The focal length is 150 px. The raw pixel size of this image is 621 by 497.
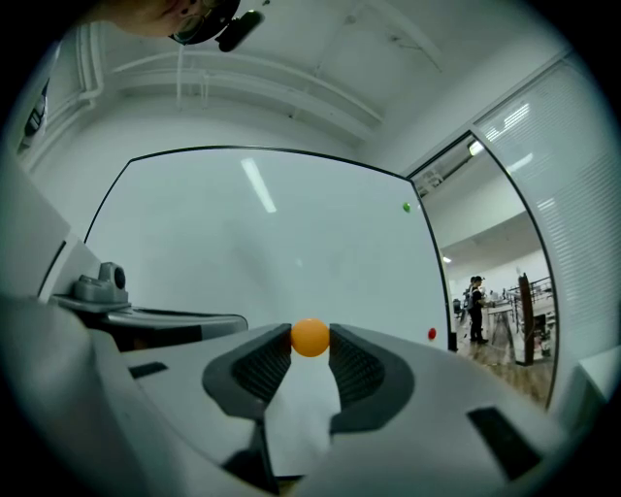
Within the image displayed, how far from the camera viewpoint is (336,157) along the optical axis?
1.507 feet

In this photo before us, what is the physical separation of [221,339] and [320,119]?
2.383 m

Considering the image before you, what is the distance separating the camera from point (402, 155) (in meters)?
1.230

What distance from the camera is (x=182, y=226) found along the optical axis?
0.270m

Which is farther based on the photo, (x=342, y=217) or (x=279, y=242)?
(x=342, y=217)

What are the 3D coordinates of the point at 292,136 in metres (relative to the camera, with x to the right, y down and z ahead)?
(-0.218, -1.276, 1.412)

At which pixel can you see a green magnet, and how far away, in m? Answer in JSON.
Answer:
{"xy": [407, 207], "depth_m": 0.433}

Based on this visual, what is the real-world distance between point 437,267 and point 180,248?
0.688 m

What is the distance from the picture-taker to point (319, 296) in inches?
11.05

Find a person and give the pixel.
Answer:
[475, 306]

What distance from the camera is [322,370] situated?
0.229m

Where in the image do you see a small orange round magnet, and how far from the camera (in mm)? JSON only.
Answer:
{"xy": [310, 337], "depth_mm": 100}

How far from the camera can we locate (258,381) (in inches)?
2.29

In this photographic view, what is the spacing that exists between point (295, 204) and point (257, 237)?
0.124m

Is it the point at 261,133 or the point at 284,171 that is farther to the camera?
the point at 261,133

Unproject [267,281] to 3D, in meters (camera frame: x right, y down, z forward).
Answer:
(-0.085, 0.062, 0.271)

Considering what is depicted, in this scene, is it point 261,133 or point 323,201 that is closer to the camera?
point 323,201

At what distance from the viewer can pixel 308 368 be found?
0.226m

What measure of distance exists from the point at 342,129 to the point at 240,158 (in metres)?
2.064

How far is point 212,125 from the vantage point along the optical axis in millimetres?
1004
